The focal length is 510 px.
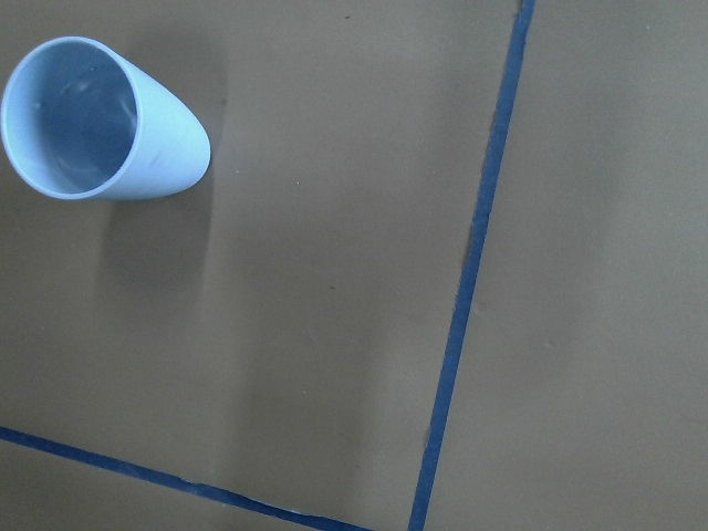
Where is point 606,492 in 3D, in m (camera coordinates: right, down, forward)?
(0.159, 0.145, 0.323)

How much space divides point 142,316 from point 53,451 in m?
0.127

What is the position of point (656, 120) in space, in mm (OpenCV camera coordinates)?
(181, -87, 307)

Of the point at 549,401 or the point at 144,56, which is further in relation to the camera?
the point at 144,56

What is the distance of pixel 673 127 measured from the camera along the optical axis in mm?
306

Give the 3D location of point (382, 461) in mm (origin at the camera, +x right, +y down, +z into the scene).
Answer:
(18, 133, 344)

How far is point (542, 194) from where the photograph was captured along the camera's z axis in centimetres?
31.9

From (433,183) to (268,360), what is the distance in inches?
6.42

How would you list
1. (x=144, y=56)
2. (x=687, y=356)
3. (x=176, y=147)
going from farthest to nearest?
1. (x=144, y=56)
2. (x=687, y=356)
3. (x=176, y=147)

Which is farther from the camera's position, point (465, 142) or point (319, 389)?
point (319, 389)

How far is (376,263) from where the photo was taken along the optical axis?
337mm

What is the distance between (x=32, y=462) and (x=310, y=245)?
27.1cm

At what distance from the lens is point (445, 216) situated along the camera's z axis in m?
0.329

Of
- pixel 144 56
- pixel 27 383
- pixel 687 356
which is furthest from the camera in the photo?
pixel 27 383

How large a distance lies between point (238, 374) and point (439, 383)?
0.138 meters

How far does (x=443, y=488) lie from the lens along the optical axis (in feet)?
1.112

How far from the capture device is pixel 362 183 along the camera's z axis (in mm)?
335

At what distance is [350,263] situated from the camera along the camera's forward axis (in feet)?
1.115

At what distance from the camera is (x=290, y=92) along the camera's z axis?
33.9 centimetres

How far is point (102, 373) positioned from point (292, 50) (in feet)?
0.868

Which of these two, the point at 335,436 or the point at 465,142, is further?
the point at 335,436

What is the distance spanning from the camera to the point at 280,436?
1.161ft

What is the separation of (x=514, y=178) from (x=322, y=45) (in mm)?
151
